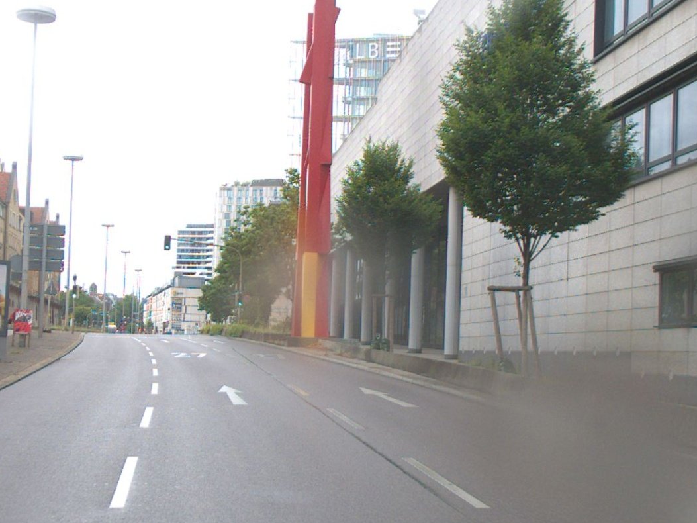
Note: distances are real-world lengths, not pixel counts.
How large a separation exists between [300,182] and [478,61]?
32.4 m

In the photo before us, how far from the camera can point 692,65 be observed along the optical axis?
24639mm

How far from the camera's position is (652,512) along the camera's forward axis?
344 inches

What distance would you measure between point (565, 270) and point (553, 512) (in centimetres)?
2387

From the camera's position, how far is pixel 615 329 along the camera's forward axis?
28.2 meters

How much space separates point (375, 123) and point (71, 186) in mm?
23184

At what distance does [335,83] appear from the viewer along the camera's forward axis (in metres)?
51.8

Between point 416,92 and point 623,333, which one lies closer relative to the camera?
point 623,333

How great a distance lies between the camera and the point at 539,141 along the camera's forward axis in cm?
2137

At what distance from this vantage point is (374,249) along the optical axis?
37.5m

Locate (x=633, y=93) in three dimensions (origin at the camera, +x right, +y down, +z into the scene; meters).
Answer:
(7.22, -4.08, 28.27)

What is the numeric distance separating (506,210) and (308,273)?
28544 mm

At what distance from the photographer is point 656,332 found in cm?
2574

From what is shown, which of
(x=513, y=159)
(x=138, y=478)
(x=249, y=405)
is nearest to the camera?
(x=138, y=478)

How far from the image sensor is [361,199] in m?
37.4

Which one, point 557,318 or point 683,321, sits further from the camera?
point 557,318

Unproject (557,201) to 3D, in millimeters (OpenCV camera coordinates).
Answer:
(4061, -1110, 21407)

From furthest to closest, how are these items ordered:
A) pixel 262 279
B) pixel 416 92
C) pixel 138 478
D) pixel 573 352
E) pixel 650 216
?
pixel 262 279, pixel 416 92, pixel 573 352, pixel 650 216, pixel 138 478

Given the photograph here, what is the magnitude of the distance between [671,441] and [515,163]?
8842 mm

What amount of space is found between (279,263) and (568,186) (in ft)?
152

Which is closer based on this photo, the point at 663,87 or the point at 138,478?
the point at 138,478

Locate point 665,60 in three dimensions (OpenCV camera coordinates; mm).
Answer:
(7388, -4476, 26067)

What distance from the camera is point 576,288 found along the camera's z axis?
1218 inches
